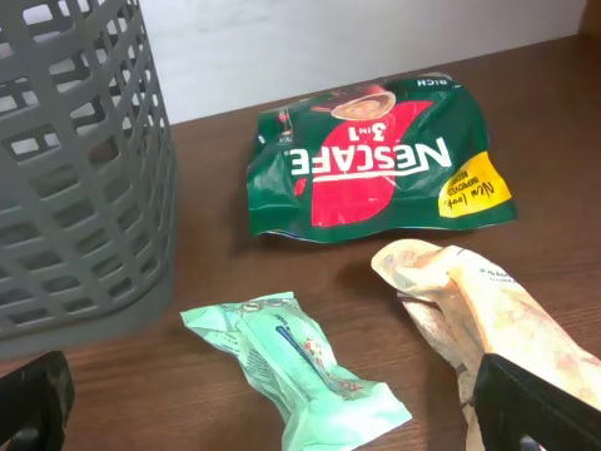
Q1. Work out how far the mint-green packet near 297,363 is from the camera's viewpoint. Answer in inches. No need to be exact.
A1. 8 inches, roughly.

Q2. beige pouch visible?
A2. yes

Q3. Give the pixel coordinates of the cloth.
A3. I can't tell, because I don't see any cloth.

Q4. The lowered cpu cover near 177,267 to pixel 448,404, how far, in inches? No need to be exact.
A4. I don't see any lowered cpu cover in this image.

